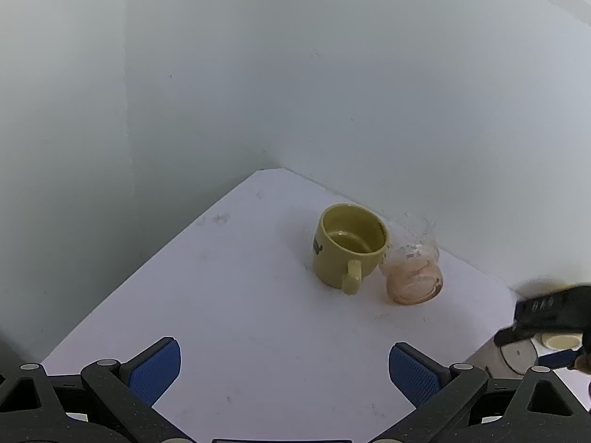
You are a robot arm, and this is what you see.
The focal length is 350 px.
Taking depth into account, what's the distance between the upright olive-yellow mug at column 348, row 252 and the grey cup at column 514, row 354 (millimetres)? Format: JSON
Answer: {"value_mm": 220}
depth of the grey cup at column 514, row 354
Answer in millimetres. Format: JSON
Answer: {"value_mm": 307}
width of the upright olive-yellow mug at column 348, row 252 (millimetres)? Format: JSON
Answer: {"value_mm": 89}
